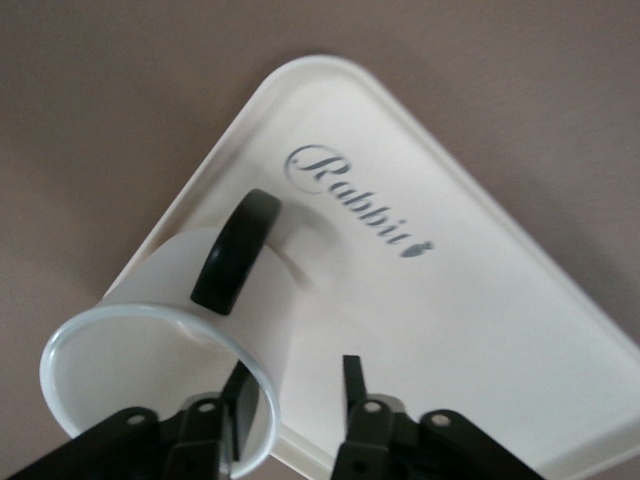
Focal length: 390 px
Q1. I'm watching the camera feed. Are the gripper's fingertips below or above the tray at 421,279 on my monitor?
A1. below

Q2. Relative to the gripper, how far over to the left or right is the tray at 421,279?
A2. right 6.3 centimeters

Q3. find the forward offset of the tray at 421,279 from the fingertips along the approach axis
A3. approx. 4.9 centimeters

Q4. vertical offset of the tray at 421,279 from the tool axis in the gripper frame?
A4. up 3.9 centimeters

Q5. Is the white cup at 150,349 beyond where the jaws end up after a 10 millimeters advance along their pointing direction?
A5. yep

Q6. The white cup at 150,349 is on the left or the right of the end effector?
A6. left

